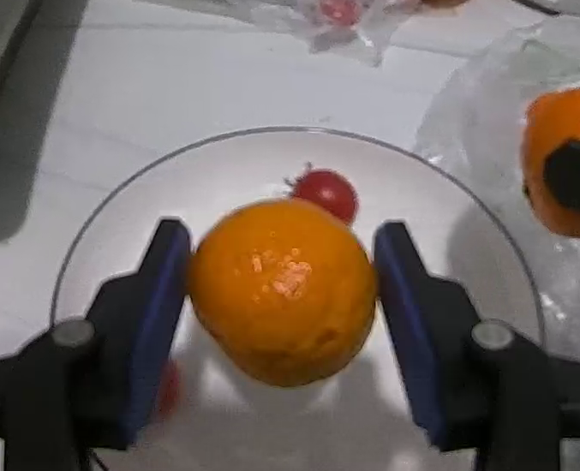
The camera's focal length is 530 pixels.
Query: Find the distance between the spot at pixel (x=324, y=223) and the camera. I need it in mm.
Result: about 115 millimetres
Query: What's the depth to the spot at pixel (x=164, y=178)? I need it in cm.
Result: about 21.9 centimetres
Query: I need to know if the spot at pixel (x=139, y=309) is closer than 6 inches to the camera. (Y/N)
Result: Y
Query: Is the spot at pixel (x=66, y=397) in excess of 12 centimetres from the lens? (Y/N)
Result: N
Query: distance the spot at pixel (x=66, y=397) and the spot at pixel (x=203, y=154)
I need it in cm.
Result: about 17.0 centimetres
